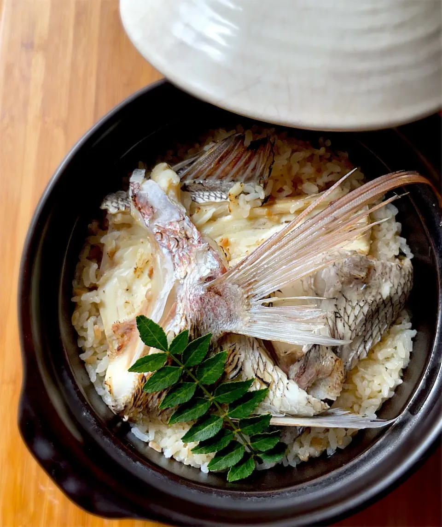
Taking depth into account, the green sansho leaf sprig at (x=208, y=402) and the point at (x=127, y=304) are 2.7 inches apart.
The z-distance from the camera to the green sansho leaf sprig is 13.3 inches.
From the viewpoint of this photo, the point at (x=438, y=228) is 14.3 inches away.
Along the camera's viewing axis, the point at (x=301, y=225) is 12.9 inches out.
Measured from the camera, the point at (x=354, y=210) is 13.1 inches away.
The range from the camera to the point at (x=127, y=304) is 14.5 inches.
The Euclidean distance from the point at (x=301, y=225) to the point at (x=354, y=210) measures 1.1 inches.
